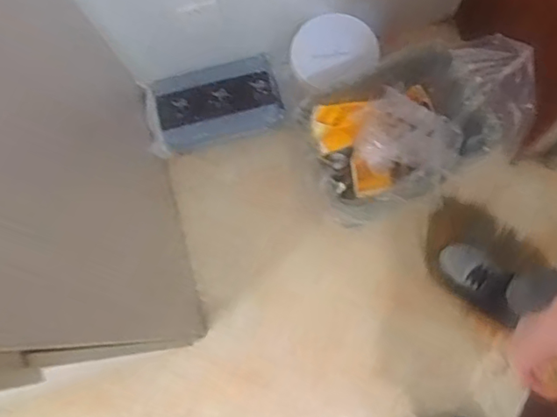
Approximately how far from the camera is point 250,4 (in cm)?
113.5

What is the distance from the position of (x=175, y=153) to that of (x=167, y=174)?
5.5 cm

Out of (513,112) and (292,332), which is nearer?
(513,112)

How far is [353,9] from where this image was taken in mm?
1222

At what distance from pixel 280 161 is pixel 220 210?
0.19 m

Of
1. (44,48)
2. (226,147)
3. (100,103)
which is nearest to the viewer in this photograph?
(44,48)

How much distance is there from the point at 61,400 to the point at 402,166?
88.5 cm

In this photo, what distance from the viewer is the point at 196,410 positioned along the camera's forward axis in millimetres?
1272

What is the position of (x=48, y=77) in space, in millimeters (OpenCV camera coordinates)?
(-468, -269, 1143)

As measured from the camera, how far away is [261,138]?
1355 mm

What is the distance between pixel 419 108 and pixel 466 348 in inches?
21.77

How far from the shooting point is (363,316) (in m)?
1.24

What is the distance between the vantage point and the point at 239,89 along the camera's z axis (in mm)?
1303

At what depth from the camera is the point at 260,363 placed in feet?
4.19

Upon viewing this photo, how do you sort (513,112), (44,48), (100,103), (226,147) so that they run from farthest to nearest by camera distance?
(226,147) → (100,103) → (44,48) → (513,112)

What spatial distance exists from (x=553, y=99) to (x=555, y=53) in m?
0.12

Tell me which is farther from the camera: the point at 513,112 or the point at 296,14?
the point at 296,14

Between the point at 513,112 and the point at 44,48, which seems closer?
the point at 513,112

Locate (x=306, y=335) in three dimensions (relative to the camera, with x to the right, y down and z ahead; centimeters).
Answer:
(6.5, 29.0, 126.9)

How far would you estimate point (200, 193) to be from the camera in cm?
136.2

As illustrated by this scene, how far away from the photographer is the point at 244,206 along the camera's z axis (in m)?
1.37

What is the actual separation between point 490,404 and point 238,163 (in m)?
0.81

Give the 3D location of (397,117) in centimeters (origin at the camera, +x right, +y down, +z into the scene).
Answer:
(24.0, -18.2, 108.1)
